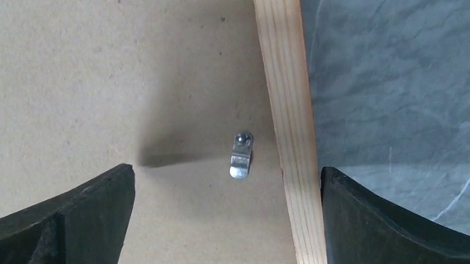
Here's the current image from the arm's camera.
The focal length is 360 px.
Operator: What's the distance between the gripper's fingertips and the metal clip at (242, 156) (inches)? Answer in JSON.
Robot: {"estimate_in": 0.5}
